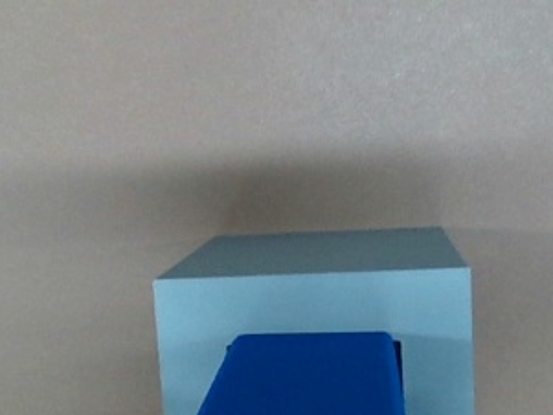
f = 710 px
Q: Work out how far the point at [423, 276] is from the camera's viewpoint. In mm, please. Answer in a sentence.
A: Measured from the camera, the point at [423, 276] is 195 mm away.
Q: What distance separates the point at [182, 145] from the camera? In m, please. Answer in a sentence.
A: Measured from the camera, the point at [182, 145] is 0.280 m away.
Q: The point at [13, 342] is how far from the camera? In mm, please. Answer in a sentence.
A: In camera coordinates, the point at [13, 342] has a depth of 299 mm.
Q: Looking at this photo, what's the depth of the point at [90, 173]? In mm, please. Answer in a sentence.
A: Relative to the camera, the point at [90, 173] sits at a depth of 286 mm.
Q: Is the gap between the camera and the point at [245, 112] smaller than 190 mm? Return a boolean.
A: false
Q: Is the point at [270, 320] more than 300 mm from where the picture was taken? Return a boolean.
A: false
